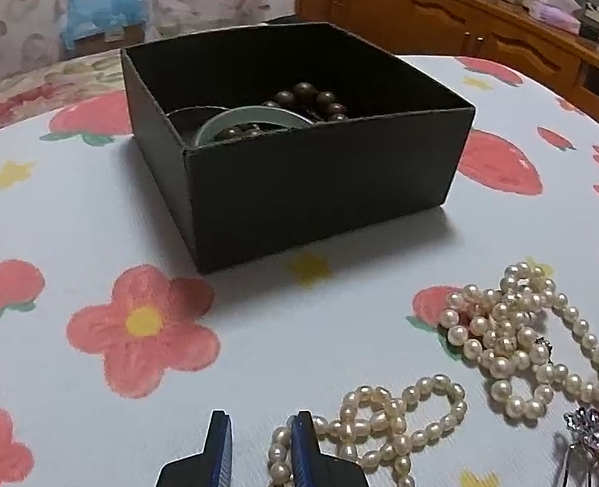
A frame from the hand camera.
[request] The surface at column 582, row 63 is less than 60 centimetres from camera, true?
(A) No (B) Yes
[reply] A
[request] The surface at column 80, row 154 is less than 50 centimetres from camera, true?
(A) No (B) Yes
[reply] B
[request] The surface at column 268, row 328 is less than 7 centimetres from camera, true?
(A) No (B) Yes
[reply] A
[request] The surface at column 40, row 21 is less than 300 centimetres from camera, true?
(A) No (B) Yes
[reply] B
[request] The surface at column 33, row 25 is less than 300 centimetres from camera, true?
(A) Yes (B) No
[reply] A
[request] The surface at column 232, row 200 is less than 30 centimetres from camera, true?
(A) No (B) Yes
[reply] B
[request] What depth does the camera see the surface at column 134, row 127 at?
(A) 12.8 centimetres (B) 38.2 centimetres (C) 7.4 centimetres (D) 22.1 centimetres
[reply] D
